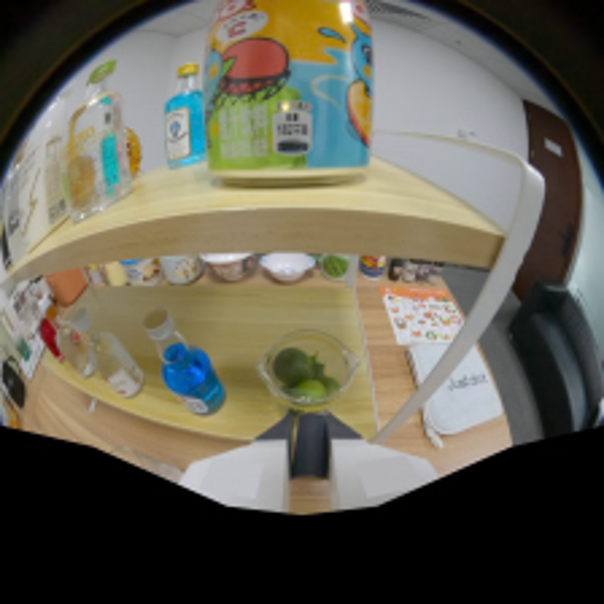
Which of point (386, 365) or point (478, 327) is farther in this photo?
point (386, 365)

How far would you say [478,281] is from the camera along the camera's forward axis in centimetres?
194.3

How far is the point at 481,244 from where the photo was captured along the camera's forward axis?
1.80 inches

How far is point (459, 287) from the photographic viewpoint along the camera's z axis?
185.1cm

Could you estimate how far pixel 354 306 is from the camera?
0.907 ft

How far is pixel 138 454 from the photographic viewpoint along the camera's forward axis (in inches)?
7.25

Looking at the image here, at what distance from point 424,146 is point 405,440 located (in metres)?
2.014

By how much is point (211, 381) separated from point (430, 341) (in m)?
0.429

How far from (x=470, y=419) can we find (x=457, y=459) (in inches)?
2.88

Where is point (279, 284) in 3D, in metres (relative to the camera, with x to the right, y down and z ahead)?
(-0.056, -0.047, 0.571)

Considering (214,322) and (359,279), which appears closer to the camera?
(214,322)

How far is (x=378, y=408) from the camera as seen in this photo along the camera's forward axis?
333 mm

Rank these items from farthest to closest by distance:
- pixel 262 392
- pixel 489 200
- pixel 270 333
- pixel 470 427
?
pixel 489 200, pixel 470 427, pixel 270 333, pixel 262 392

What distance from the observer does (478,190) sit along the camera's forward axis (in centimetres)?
153.0

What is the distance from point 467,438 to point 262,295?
15.89 inches

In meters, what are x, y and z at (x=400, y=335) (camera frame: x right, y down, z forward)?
(0.199, 0.065, 0.447)

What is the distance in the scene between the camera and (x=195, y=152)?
0.432 ft

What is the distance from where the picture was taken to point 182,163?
0.432 feet

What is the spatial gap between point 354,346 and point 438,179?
2047mm

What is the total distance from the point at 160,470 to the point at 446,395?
439 millimetres

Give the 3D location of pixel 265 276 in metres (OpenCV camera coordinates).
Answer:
(-0.094, -0.070, 0.596)

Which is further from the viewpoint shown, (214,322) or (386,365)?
(386,365)

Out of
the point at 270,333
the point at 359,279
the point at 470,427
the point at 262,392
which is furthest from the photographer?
the point at 359,279
